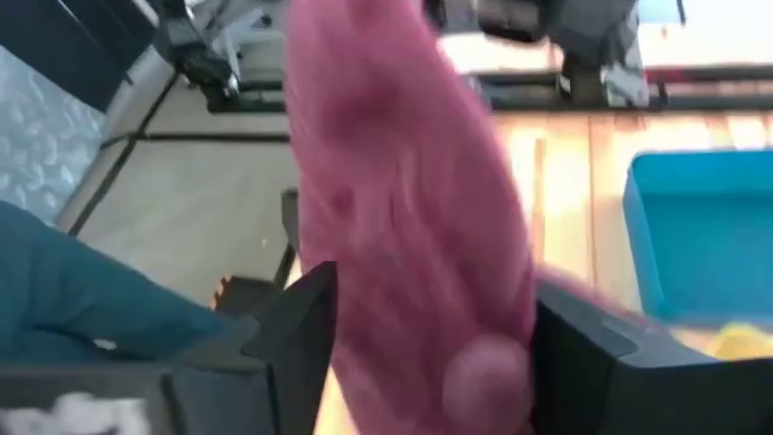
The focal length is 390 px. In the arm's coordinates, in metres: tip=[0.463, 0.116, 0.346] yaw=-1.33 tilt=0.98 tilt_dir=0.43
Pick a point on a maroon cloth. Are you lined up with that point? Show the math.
Maroon cloth: at (417, 243)
Where the gripper would land if lowered straight down: (424, 285)
Offset right in the image ≈ 0.004 m
Offset up in the image ≈ -0.002 m
Image right, in the arm's axes = (cos(yaw), sin(yaw)) = (cos(-1.33), sin(-1.33)) = (0.238, -0.971)
Image up, in the arm's axes = (-sin(yaw), cos(yaw)) = (0.971, 0.238)
Move = offset right × image right + offset up × image up = 0.004 × (0.238, -0.971) + (-0.002) × (0.971, 0.238) = (-0.001, -0.004) m
New position = tip + move = (0.463, 0.116) + (-0.001, -0.004) = (0.462, 0.112) m
Length of the move = √((-0.001)² + (-0.004)²) = 0.004 m
Lined up (within 0.02 m)? 0.004 < 0.02, so yes
